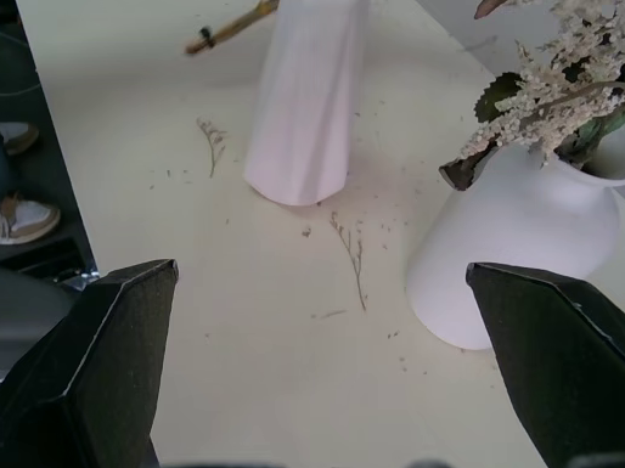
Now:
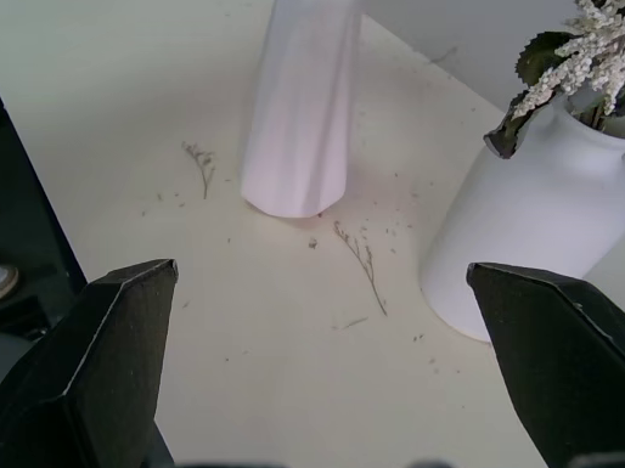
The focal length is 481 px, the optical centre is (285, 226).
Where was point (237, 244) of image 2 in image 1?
[234, 226]
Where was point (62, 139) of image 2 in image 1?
[86, 106]
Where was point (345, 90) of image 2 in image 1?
[347, 89]
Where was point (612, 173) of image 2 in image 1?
[590, 206]
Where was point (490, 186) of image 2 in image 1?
[468, 204]
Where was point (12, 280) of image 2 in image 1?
[54, 219]
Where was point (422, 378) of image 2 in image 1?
[388, 374]
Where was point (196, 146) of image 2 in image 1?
[210, 124]
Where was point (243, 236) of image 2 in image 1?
[241, 218]
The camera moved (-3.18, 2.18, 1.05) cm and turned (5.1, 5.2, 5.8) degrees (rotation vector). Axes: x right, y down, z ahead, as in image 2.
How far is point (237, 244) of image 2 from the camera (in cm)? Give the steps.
Match in image 1: (234, 226)
Lens distortion: small
Without the rotation = (234, 226) rotated by (-5.1, -5.2, -5.8) degrees = (191, 277)
Disparity in x = 191 − 237 = -46 px
Pixels from centre = 191 − 285 = -94 px
Depth = (focal length × move right − pixels from centre × move ahead) / disparity = (481 × (-3.18) − (-94) × 1.05) / (-46) = (-1529.58 − (-98.7)) / (-46) = -1430.88 / (-46) = 31.1 cm
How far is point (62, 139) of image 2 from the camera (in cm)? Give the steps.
Match in image 1: (86, 106)
Lens distortion: small
Without the rotation = (86, 106) rotated by (-5.1, -5.2, -5.8) degrees = (27, 170)
Disparity in x = 27 − 62 = -35 px
Pixels from centre = 27 − 285 = -258 px
Depth = (focal length × move right − pixels from centre × move ahead) / disparity = (481 × (-3.18) − (-258) × 1.05) / (-35) = (-1529.58 − (-270.9)) / (-35) = -1258.68 / (-35) = 36.0 cm
